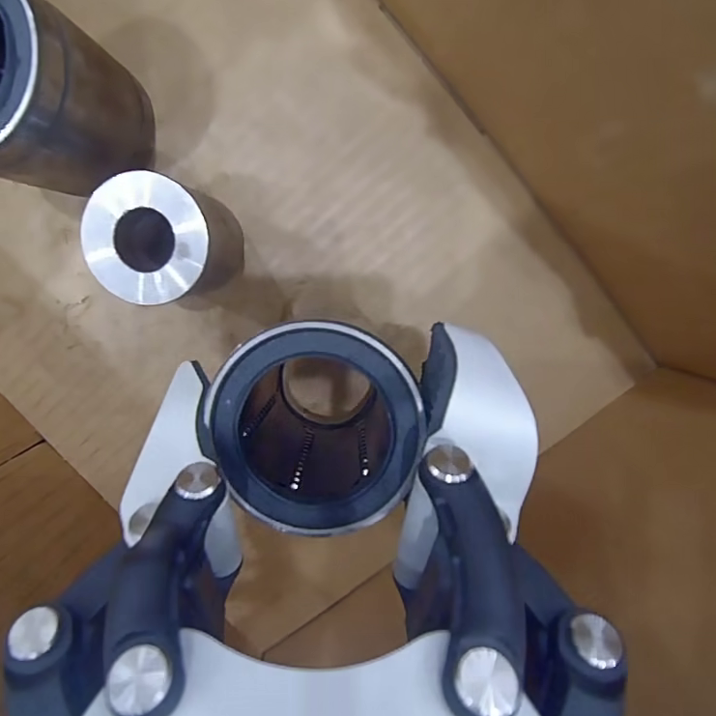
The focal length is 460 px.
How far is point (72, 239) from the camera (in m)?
0.180
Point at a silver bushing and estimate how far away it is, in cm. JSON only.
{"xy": [144, 237], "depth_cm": 13.6}
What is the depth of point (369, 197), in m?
0.171
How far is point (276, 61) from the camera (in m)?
0.163
